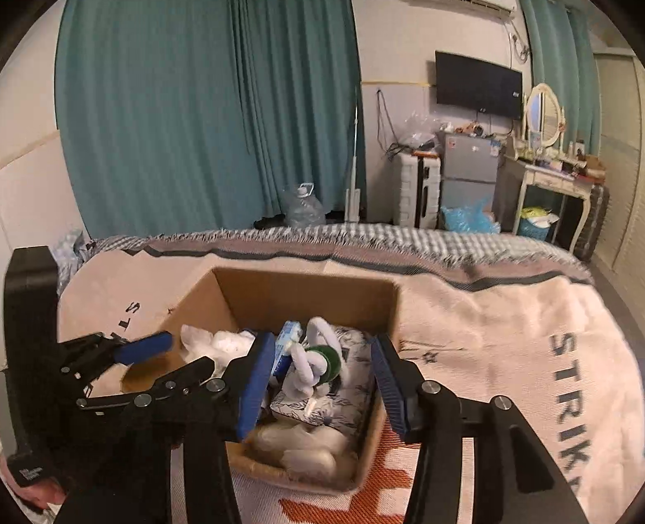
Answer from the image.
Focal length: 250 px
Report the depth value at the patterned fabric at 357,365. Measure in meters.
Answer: 0.222 m
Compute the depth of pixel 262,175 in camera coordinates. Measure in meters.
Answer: 2.086 m
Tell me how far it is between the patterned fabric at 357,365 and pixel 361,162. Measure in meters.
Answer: 1.925 m
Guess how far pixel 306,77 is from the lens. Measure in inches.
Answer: 63.8 in
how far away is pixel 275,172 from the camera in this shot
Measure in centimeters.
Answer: 210.2 cm
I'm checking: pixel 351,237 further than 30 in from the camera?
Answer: no
